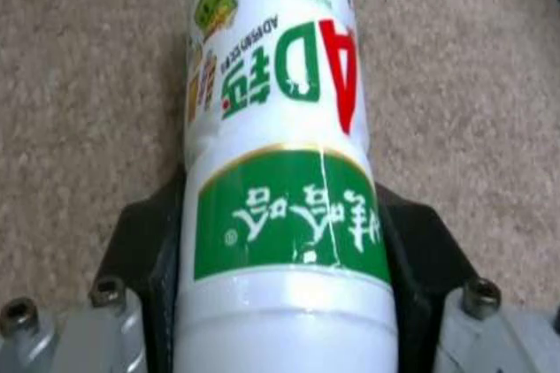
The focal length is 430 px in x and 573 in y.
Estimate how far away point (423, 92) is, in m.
0.214
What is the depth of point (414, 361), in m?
0.088
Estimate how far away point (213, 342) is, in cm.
8.2
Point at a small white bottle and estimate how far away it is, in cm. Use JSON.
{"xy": [278, 187], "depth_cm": 8.8}
